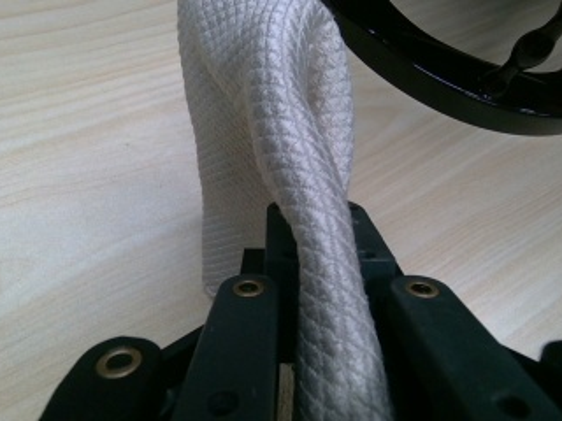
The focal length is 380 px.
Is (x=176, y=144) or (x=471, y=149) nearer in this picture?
(x=176, y=144)

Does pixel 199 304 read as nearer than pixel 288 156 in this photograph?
No

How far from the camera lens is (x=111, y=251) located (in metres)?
0.164

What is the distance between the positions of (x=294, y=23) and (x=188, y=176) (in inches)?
4.29

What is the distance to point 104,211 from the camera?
0.557 feet

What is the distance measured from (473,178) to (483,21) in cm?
13.0

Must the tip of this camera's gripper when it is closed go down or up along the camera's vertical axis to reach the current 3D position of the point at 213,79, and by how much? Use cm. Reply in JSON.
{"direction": "up", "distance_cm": 4.2}

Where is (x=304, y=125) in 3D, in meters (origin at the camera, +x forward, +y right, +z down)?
(0.082, 0.005, -0.018)

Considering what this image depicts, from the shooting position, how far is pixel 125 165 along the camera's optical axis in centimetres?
17.9

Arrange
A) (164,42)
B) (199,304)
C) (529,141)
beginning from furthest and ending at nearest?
(529,141) > (164,42) > (199,304)

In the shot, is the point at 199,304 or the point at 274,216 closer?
the point at 274,216

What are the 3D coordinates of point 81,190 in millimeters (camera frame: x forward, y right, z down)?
(171, -90, -9)

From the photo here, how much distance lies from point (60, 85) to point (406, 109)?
0.188 metres

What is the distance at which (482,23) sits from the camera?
10.50 inches

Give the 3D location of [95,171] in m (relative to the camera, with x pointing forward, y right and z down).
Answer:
(0.176, -0.086, -0.018)

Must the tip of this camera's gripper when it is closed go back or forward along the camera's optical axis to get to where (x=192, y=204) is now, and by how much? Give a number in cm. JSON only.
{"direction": "forward", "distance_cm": 6.5}

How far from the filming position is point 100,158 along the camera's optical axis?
7.02 inches

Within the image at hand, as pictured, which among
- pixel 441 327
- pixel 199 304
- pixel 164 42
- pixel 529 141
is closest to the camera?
pixel 441 327

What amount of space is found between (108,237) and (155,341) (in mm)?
49

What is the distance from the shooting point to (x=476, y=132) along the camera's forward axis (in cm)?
23.0

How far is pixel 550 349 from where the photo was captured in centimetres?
6.0

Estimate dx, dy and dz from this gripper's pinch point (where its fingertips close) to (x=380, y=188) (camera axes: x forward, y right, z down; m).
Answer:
(0.088, 0.043, -0.019)

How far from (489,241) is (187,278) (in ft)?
0.517

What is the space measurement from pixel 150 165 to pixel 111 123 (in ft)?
0.098

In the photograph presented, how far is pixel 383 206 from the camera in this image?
0.652ft

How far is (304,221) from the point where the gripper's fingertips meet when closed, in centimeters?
3.7

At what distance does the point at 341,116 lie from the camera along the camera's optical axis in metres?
0.104
